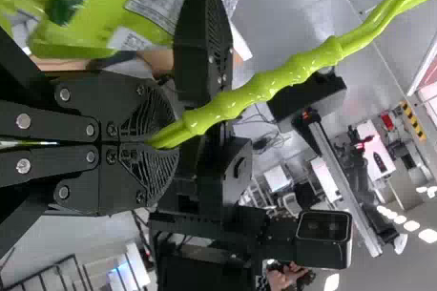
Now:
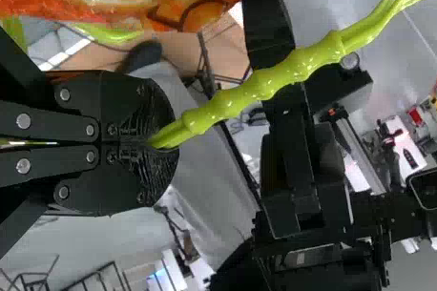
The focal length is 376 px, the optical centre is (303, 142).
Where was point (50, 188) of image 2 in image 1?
on the gripper
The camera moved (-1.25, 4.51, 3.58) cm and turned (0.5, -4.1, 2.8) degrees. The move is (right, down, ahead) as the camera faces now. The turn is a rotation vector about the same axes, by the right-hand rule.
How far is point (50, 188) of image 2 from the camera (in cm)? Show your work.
Same point in image 1: it moves with the camera, so can't triangulate
Depth by eye: about 12.9 cm
